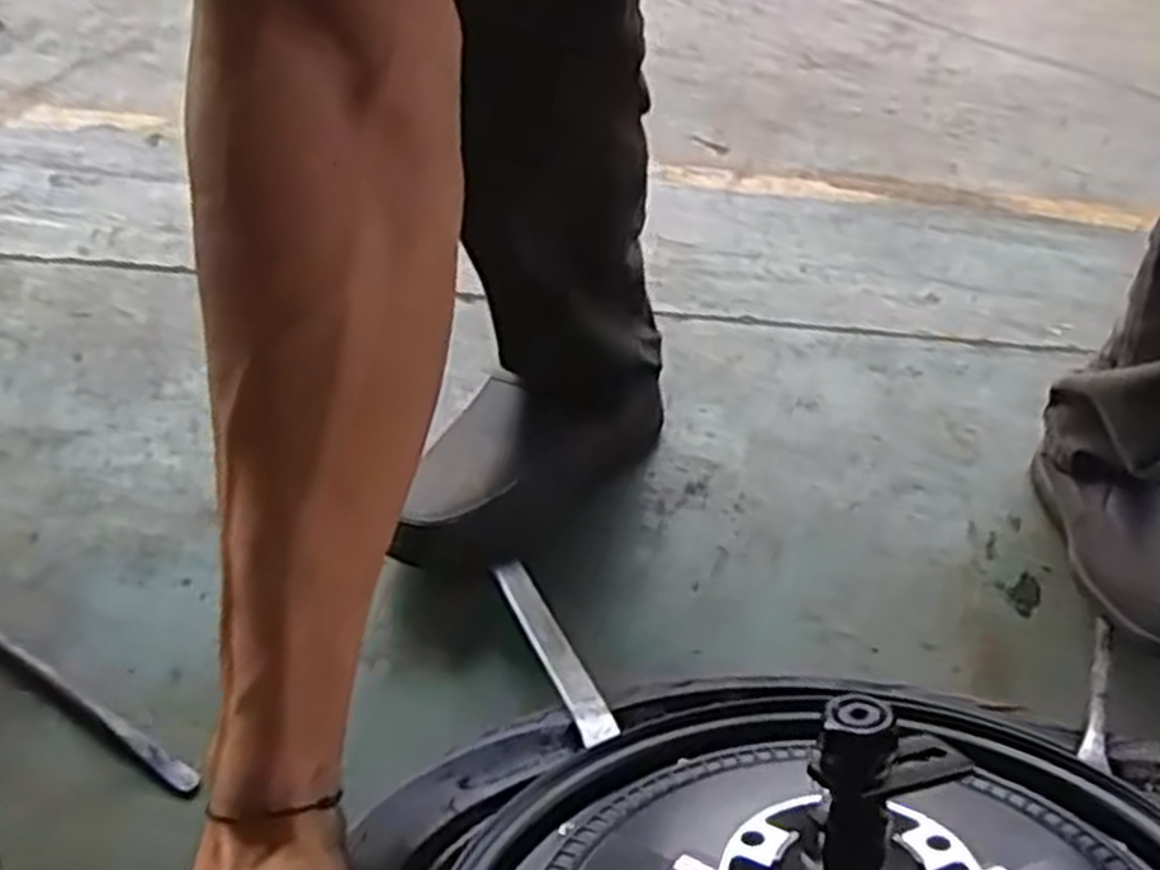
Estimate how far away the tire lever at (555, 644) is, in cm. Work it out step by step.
Edge pixels: (507, 562), (604, 743)
Physical size: about 11.8 cm
Size in the image = sqrt((604 - 507)^2 + (743 - 562)^2) = 205 px
Focal length: about 1010 px
Distance = focal length * physical size / size in the image = 1010 * 11.8 / 205 = 58.1 cm
